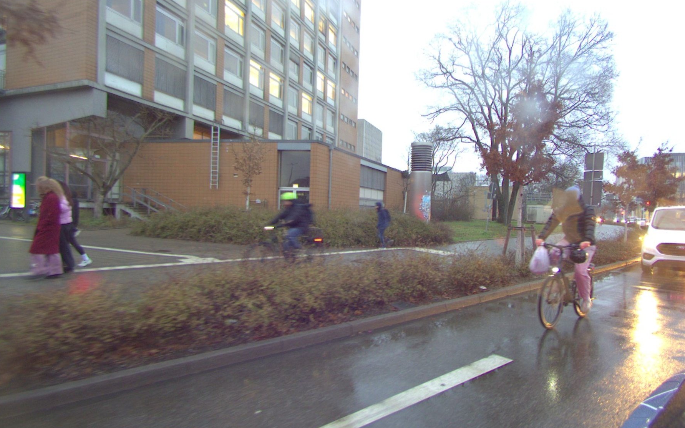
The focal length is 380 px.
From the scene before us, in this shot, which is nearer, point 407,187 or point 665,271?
point 665,271

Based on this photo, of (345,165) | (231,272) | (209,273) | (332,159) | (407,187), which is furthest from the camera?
(345,165)

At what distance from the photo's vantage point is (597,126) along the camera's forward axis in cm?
2872

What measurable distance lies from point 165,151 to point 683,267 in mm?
25680

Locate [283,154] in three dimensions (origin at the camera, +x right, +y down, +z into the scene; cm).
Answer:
(-356, -348, 2319)

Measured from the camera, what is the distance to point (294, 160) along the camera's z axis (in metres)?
24.6

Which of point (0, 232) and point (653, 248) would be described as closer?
point (653, 248)

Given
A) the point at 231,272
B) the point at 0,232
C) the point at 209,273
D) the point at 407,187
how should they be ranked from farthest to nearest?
the point at 407,187, the point at 0,232, the point at 231,272, the point at 209,273

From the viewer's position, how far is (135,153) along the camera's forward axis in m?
21.1

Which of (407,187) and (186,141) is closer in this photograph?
(407,187)

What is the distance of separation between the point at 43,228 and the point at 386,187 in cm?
2755

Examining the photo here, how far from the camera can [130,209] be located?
22008 mm

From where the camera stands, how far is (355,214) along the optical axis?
15075 millimetres

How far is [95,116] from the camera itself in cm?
2199

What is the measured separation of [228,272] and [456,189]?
43653 mm

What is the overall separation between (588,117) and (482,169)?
22886 mm

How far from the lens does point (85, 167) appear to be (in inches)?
801

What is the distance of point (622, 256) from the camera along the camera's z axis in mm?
13449

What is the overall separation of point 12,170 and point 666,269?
33926 mm

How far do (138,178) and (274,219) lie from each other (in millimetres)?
21152

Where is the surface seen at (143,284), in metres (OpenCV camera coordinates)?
(-3.43, 1.17, 6.62)

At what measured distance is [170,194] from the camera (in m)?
24.5

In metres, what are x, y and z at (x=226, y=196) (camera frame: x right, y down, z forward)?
(-7.08, -1.01, 23.32)
